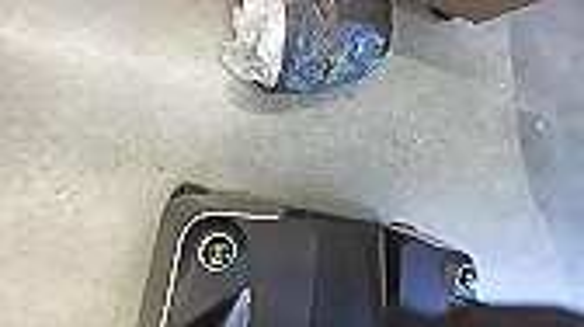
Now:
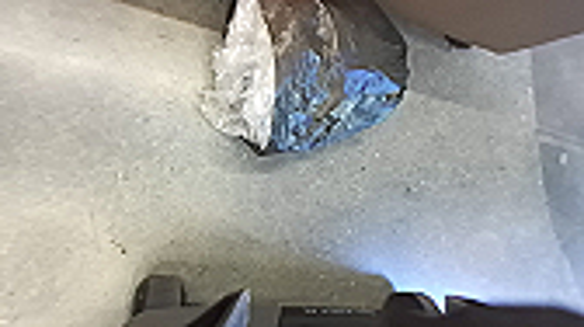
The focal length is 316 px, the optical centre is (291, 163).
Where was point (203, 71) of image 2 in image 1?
[224, 27]
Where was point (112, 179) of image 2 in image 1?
[152, 110]
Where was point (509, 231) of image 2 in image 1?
[487, 185]
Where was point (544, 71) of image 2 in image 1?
[522, 45]
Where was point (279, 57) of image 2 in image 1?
[289, 5]
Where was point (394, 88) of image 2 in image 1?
[380, 40]
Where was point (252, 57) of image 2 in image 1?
[266, 10]
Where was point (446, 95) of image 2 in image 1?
[431, 61]
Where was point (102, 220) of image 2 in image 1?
[143, 142]
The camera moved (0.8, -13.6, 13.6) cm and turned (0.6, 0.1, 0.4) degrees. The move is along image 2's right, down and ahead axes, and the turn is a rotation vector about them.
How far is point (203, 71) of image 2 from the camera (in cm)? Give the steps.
Same point in image 1: (224, 27)
Lens distortion: small
With the camera's turn undone = (224, 27) rotated by (-0.6, -0.1, -0.4) degrees = (223, 31)
Disparity in y = 31 - 71 = -40 px
Pixels from centre = 31 - 163 = -132 px
Depth = (focal length × move down - pixels from centre × move ahead) / disparity = (316 × (-13.6) - (-132) × 13.6) / (-40) = (-4297.6 - (-1795.2)) / (-40) = -2502.4 / (-40) = 62.6 cm
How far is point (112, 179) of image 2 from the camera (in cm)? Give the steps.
Same point in image 1: (152, 110)
Lens distortion: small
With the camera's turn undone = (152, 110) rotated by (-0.6, -0.1, -0.4) degrees = (151, 114)
Disparity in y = 114 - 179 = -65 px
Pixels from centre = 114 - 163 = -49 px
Depth = (focal length × move down - pixels from centre × move ahead) / disparity = (316 × (-13.6) - (-49) × 13.6) / (-65) = (-4297.6 - (-666.4)) / (-65) = -3631.2 / (-65) = 55.9 cm
